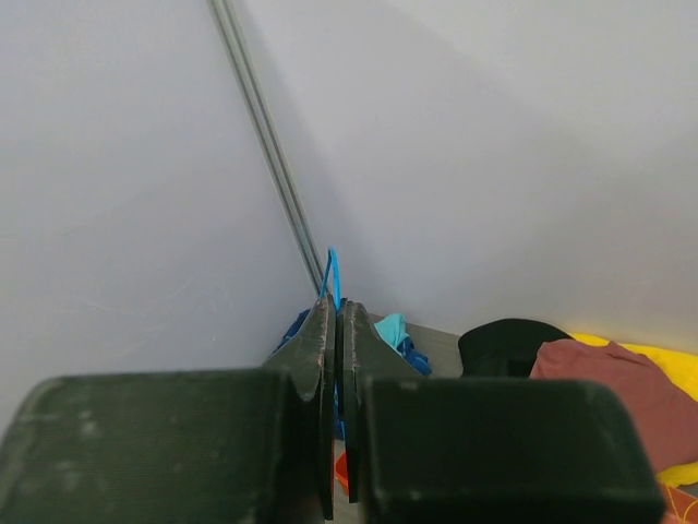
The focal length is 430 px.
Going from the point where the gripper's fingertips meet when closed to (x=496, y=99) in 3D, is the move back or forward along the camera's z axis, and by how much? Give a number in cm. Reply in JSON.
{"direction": "forward", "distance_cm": 44.7}

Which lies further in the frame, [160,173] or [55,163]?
[160,173]

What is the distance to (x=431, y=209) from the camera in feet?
2.526

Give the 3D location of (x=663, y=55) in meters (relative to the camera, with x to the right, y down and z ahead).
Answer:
(0.346, -0.228, 0.468)

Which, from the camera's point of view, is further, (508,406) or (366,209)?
(366,209)

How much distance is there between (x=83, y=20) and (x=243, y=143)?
0.320 m

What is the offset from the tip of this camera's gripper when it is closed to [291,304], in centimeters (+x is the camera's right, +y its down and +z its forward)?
(-13.9, 8.4, 88.2)

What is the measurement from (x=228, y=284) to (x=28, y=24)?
0.509 meters

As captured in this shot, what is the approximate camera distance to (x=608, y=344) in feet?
2.152

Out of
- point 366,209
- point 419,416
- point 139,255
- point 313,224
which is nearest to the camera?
point 419,416

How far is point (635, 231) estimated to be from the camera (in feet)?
1.937

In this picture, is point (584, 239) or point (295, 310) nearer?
point (584, 239)

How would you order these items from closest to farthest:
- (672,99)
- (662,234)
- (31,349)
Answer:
(672,99) → (662,234) → (31,349)

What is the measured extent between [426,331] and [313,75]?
1.884 feet

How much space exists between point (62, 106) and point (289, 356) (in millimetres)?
687

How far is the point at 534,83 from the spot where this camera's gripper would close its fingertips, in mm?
539

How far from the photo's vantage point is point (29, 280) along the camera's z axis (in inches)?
23.59

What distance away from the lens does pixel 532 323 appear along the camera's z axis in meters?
0.755

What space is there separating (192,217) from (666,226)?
749 mm

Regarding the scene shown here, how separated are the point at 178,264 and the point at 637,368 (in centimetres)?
76.7

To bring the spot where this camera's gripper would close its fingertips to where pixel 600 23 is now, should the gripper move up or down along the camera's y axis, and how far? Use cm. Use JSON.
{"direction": "up", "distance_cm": 29.0}

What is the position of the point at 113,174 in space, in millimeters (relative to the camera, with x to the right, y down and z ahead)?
(-373, -138, 668)

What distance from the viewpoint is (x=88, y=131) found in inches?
24.81

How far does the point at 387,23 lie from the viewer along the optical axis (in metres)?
0.622

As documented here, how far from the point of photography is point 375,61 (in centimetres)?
66.8

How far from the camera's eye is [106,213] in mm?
667

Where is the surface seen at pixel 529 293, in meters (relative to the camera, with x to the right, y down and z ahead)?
(0.316, 0.056, 0.752)
